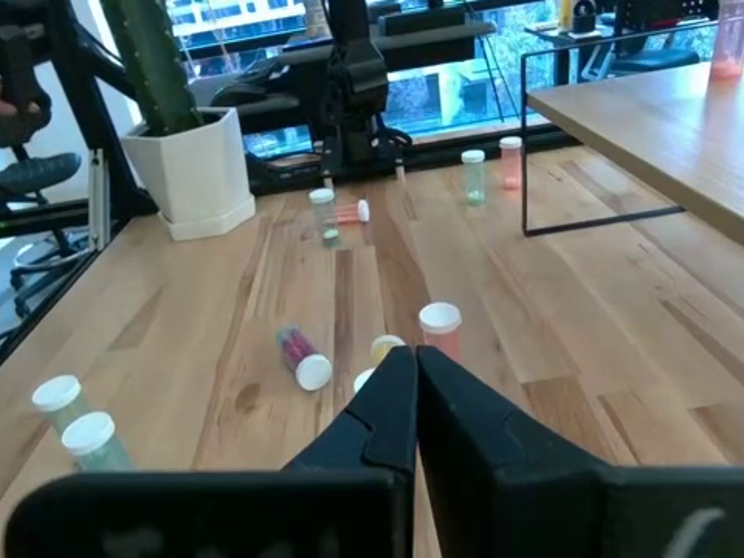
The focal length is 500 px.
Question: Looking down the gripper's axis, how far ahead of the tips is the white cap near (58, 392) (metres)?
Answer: 0.171 metres

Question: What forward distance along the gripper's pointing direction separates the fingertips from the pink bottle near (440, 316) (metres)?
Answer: 0.203 metres

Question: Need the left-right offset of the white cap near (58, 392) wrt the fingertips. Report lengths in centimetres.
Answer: 20.8 centimetres to the left

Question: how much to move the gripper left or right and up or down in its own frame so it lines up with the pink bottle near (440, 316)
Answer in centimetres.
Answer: 3.3 centimetres to the right; 8.2 centimetres down

